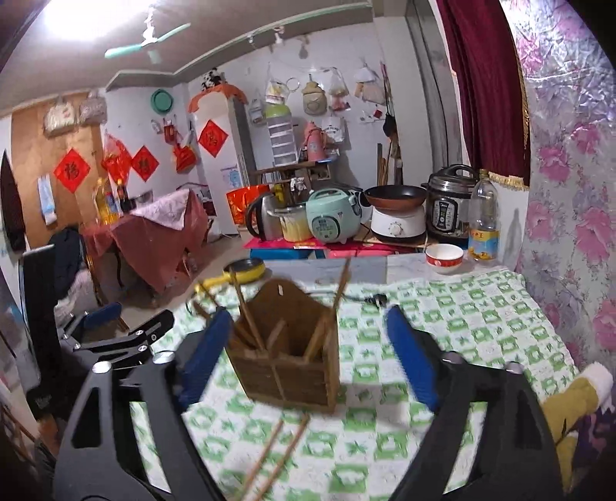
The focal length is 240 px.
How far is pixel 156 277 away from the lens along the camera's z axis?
151.4 centimetres

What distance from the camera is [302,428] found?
260 mm

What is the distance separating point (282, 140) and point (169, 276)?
1554mm

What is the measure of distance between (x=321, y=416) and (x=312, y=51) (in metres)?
2.774

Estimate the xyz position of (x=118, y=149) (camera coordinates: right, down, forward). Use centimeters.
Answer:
(-200.2, -101.9, 174.3)

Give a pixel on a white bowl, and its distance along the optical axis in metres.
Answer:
(444,257), 0.610 metres

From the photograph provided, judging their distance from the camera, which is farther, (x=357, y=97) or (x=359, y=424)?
(x=357, y=97)

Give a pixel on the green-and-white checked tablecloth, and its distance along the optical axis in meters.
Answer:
(481,320), 0.380 meters

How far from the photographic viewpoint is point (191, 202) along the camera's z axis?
6.027 feet

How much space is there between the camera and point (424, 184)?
0.899m

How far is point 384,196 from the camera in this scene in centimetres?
92.1

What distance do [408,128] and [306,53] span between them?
1330 millimetres

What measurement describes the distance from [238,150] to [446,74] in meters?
2.265

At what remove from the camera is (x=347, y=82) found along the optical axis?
1.933 m

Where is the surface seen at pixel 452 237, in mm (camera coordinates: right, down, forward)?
(536, -34, 765)

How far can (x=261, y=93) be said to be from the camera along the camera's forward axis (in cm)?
222.2

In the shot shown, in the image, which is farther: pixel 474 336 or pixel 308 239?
pixel 308 239

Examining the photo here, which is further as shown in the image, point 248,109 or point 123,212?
point 248,109

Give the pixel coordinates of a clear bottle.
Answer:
[484,220]

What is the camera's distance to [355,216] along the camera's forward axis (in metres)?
0.925

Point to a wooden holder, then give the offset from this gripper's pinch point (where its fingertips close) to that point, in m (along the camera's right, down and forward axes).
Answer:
(287, 357), offset (-0.026, 0.098, 0.138)

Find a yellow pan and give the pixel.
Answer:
(241, 270)
